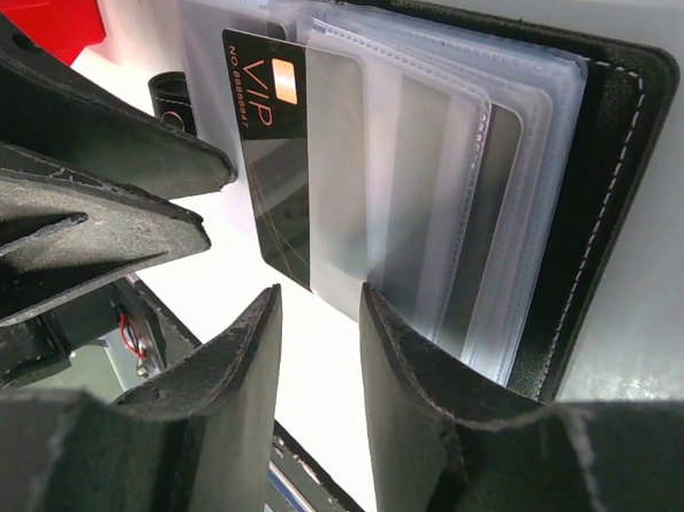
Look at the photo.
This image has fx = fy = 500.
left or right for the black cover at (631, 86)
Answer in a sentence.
To line up with the black cover at (631, 86), the gripper must shift right.
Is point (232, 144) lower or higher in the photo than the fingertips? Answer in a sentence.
Point (232, 144) is higher in the photo.
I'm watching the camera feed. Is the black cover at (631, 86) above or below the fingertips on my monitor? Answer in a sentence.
In the picture, the black cover at (631, 86) is above the fingertips.
